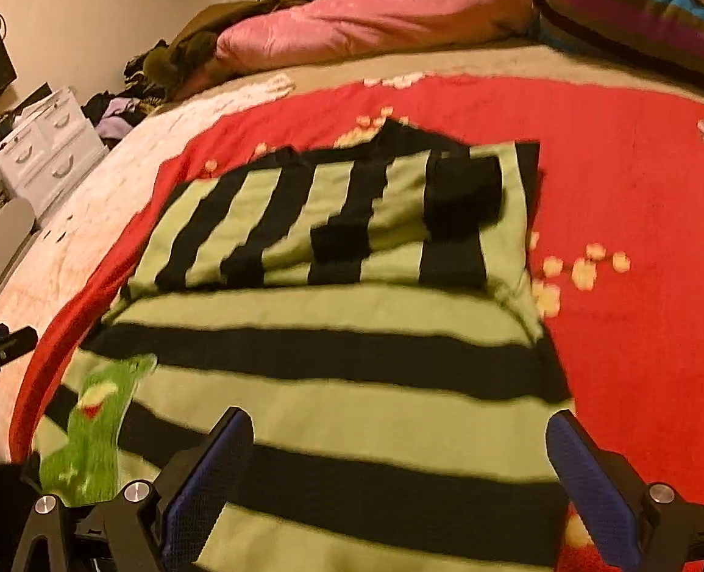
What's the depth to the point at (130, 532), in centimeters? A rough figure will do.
Roughly 5 cm from the viewpoint.
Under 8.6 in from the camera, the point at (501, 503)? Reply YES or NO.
YES.
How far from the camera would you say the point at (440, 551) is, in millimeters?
I'd say 131 mm.
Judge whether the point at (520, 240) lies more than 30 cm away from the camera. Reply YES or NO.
NO.
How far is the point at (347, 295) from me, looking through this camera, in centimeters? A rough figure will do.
Roughly 26 cm.
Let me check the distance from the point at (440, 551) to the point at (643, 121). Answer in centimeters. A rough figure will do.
~50 cm
